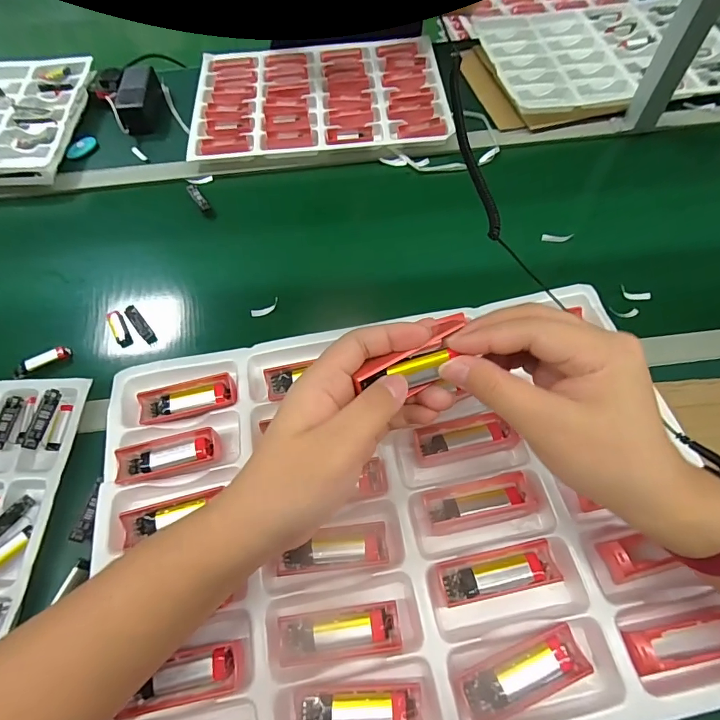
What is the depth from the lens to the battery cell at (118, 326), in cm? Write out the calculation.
Opposite edges: (111, 311), (127, 347)
Physical size across the view ~ 5.4 cm
Size in the image = sqrt((127 - 111)**2 + (347 - 311)**2) = 39 px
Focal length ~ 430 px
Depth = focal length * physical size / size in the image = 430 * 5.4 / 39 = 59.5 cm
